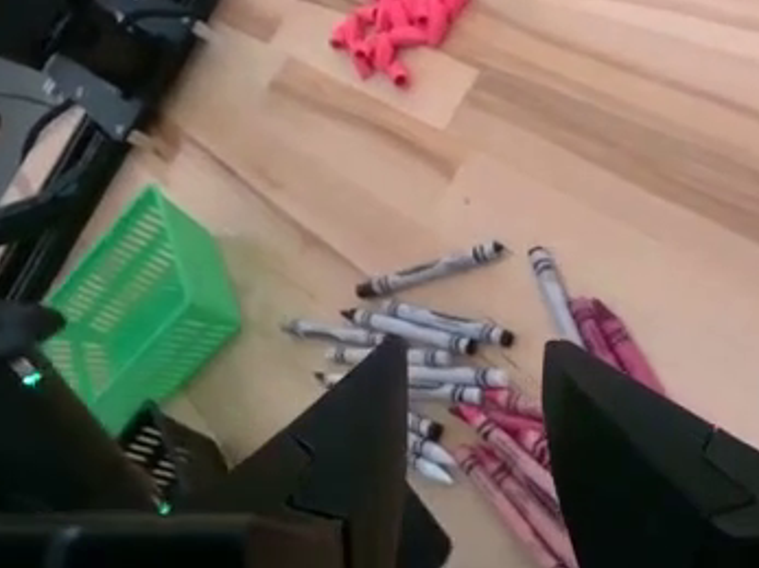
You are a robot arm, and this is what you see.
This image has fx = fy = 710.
Hooking the grey-white crayon at x=543, y=265 and towing it rightward across the picture would take it which way, toward the centre or away from the centre? Answer: away from the centre
After a horizontal flip (left swapped with right), which half of the image would the grey-white crayon at x=543, y=265 be in, right or left? Answer: left
